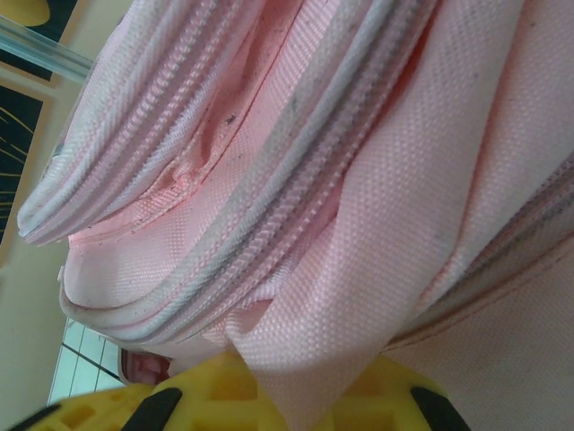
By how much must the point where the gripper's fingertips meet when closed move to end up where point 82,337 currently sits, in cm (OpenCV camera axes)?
(-29.5, 13.5, 41.1)

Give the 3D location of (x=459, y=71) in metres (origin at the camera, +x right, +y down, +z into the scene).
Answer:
(0.032, -0.028, 0.066)

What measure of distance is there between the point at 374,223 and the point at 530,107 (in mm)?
38

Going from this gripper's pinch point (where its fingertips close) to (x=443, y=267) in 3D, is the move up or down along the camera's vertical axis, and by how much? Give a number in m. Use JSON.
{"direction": "up", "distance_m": 0.024}

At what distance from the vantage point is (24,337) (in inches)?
23.69

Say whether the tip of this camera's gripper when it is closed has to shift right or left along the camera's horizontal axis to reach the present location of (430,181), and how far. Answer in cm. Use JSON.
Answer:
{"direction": "right", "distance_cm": 2.6}

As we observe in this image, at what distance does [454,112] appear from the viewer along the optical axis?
0.07m

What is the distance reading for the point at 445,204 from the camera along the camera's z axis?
70 millimetres

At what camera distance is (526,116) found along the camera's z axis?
6.8cm

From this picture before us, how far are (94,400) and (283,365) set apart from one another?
0.401 feet

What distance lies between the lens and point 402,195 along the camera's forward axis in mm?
68

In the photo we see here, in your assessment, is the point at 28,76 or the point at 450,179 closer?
the point at 450,179

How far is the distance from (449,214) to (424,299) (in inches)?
0.74

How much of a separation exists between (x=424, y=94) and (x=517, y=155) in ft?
0.07

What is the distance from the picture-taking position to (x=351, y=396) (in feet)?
0.20

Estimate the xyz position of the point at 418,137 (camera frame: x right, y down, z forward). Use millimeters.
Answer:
(25, -15, 66)

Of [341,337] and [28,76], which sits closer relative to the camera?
[341,337]

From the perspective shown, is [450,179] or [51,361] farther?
[51,361]

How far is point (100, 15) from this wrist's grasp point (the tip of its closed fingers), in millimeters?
699

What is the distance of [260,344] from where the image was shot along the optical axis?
0.07 meters

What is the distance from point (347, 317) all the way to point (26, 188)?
751 millimetres

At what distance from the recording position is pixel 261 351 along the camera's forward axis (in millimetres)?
69

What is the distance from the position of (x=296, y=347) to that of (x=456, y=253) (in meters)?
0.04

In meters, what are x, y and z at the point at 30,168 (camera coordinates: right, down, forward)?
(-0.472, -0.093, 0.644)

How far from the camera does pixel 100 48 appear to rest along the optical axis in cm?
66.8
